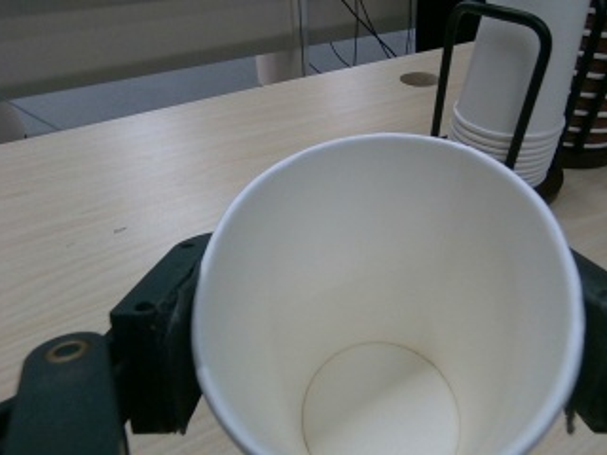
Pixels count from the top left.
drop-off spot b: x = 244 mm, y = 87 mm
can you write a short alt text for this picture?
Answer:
a robot gripper holds an empty white cup above a light wooden table.
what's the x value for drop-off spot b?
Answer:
the x value for drop-off spot b is 244 mm.
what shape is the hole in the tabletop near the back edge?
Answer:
it's round.
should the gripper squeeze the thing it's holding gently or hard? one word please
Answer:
gently
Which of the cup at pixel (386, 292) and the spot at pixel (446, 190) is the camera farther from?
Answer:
The cup at pixel (386, 292).
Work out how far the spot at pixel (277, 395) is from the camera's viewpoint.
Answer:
10.4 centimetres.
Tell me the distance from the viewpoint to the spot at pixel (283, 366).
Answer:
11.5 centimetres.
